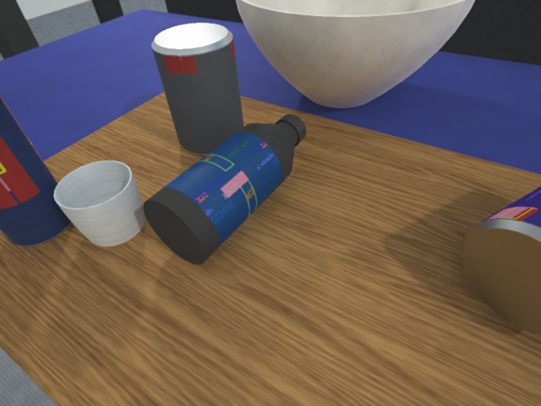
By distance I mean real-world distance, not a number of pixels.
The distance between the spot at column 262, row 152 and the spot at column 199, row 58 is 10.0 cm.
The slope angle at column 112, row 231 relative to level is 84°.
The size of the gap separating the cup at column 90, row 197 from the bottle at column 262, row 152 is 1.8 cm.
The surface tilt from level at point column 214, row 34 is 0°.
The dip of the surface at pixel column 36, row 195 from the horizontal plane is 90°.
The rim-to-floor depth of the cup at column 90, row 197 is 4.1 cm.
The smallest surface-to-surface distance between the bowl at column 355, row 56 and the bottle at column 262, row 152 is 5.0 cm.
